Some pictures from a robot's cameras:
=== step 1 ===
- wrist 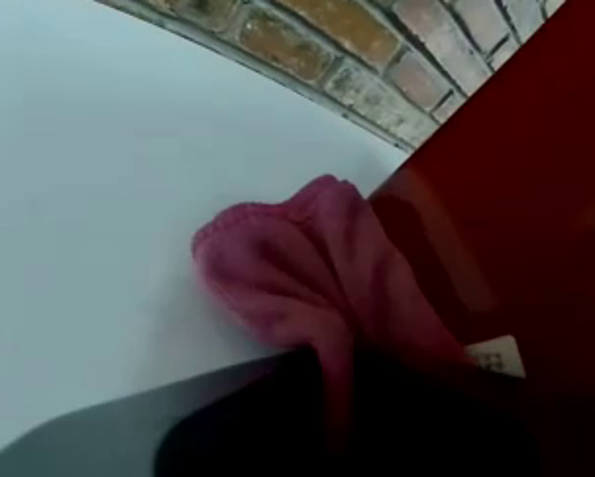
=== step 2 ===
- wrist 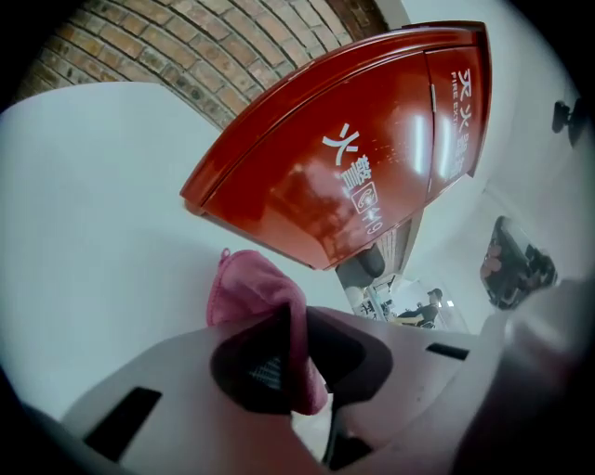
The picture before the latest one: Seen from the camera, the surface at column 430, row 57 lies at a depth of 0.315 m.
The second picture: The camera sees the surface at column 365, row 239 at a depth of 0.278 m.
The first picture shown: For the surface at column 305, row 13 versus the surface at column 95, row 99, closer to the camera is the surface at column 95, row 99.
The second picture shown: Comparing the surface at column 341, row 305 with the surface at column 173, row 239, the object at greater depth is the surface at column 341, row 305.
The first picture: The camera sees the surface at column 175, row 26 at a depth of 0.229 m.
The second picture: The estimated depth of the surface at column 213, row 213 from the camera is 0.130 m.
